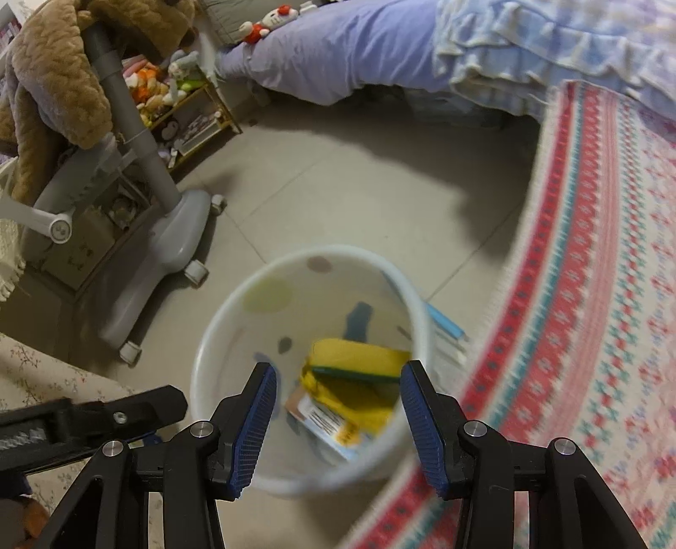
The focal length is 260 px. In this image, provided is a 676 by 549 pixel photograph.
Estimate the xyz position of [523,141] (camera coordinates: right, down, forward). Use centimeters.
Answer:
(58.8, -43.5, 67.4)

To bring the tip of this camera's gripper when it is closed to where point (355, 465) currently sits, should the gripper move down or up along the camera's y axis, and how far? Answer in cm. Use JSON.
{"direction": "down", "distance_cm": 5.8}

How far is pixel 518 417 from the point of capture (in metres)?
0.11

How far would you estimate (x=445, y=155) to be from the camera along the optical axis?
760 millimetres

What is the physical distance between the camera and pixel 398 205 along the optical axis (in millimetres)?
702

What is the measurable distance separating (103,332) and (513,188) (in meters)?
1.24

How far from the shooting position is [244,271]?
766mm

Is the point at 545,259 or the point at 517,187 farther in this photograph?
the point at 517,187

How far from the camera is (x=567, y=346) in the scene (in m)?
0.11

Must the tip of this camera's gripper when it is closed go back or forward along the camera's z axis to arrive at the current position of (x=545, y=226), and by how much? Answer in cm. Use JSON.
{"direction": "forward", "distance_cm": 2.8}

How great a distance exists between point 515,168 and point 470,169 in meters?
0.13

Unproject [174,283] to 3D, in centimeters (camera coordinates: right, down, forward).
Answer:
(-55.6, 1.0, 87.9)

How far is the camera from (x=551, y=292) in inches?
5.24

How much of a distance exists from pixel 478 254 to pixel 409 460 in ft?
1.69

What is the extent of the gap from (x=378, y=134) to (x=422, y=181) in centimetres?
36.7

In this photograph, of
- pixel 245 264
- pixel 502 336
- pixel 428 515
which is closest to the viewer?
pixel 428 515

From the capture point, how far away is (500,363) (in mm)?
126

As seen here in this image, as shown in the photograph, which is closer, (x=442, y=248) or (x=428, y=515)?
(x=428, y=515)

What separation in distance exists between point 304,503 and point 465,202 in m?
0.72

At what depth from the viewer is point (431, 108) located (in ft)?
2.55

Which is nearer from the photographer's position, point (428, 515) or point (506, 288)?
point (428, 515)

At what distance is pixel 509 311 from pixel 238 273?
0.74m

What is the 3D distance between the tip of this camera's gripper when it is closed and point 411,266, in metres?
0.49

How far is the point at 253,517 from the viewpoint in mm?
379

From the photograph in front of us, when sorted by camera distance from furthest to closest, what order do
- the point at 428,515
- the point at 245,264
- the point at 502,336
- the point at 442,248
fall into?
the point at 245,264, the point at 442,248, the point at 502,336, the point at 428,515

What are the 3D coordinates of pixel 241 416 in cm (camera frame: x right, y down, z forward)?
(-2.9, 4.2, 7.9)

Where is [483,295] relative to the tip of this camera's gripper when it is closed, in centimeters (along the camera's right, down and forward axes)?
(27.6, -0.9, 35.5)
